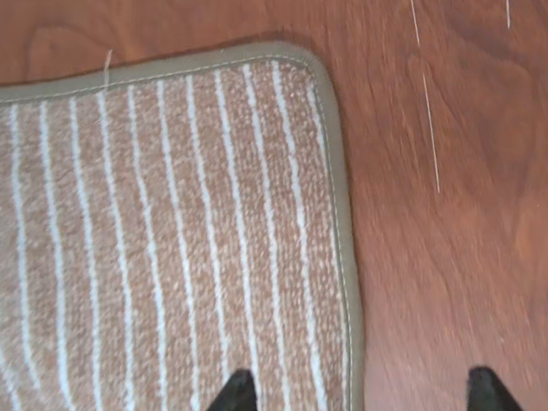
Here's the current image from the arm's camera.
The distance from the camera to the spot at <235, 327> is twenty-one centimetres.
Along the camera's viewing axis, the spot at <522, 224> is seventeen centimetres out.
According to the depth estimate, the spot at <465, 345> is eighteen centimetres from the camera.
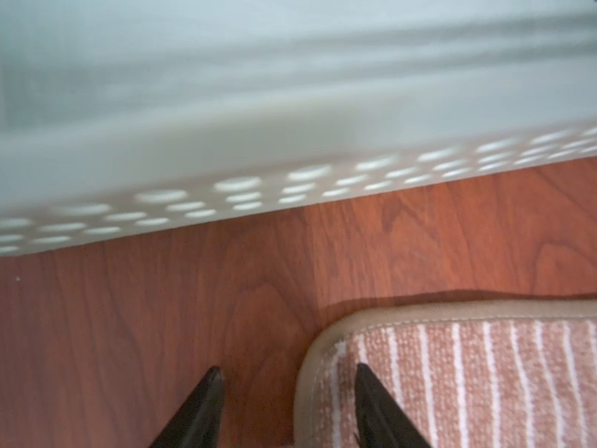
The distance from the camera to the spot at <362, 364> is nine centimetres.
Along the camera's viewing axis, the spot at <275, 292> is ten centimetres out.
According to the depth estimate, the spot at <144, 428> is nine centimetres from the camera.
